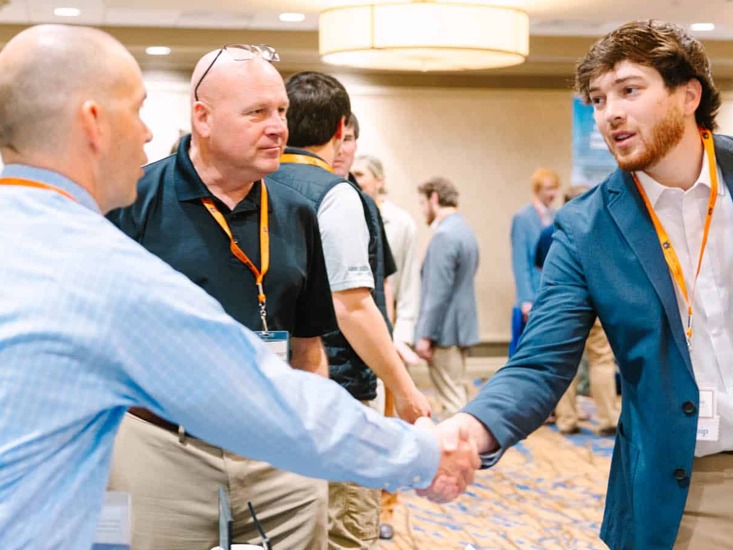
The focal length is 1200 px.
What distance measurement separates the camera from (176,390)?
161 cm

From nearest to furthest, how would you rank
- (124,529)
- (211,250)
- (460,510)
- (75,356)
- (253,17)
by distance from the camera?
(75,356) < (124,529) < (211,250) < (460,510) < (253,17)

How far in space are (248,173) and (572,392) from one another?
5857 mm

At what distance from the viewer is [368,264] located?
128 inches

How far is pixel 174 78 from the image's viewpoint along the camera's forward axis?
12.5m

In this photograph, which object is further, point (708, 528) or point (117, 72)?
point (708, 528)

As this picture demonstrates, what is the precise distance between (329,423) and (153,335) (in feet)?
0.95

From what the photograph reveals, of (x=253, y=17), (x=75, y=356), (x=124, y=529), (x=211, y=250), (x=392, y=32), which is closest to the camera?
(x=75, y=356)

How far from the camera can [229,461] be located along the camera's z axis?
8.87 ft

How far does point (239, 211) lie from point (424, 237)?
9.55 metres

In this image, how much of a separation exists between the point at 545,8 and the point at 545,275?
7928mm

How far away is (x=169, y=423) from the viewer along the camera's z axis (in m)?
2.67

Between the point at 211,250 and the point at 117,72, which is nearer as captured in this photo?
the point at 117,72

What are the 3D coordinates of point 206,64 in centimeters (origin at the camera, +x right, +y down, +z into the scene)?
(-37, -49, 284)

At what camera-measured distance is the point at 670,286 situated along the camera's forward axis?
85.3 inches

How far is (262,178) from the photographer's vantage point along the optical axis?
2882 millimetres

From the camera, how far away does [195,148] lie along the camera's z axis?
112 inches

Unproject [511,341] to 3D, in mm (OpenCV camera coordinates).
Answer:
(1402, 650, 11559)

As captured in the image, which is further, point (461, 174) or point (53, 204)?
point (461, 174)

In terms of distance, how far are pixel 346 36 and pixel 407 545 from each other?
4260 mm

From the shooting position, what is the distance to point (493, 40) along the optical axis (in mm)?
8374

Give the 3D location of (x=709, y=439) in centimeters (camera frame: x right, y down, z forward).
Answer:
(62, 30, 213)

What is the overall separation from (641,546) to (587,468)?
5.11 metres
